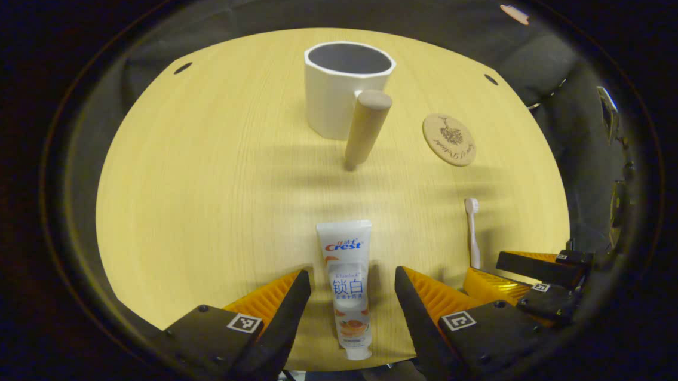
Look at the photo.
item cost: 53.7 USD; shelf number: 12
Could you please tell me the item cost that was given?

53.7 USD

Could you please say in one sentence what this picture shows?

It is a wide-angle view of a tabletop with a few everyday items on it and robotic gripper fingers reaching in from the bottom.

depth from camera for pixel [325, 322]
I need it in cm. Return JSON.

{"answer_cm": 14.9}

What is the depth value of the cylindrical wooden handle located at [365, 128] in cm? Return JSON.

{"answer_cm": 13.2}

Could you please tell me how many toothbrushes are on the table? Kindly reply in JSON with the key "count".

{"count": 1}

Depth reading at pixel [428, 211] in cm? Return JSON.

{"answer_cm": 19.8}

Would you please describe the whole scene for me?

A light wood-coloured table holds a white mug with a wooden handle, a round tan coaster, a toothbrush and a tube of Crest toothpaste. Black and orange-yellow gripper fingers reach in from the lower part of the view. The surroundings beyond the table are dark.

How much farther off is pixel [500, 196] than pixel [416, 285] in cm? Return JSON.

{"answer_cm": 11.2}

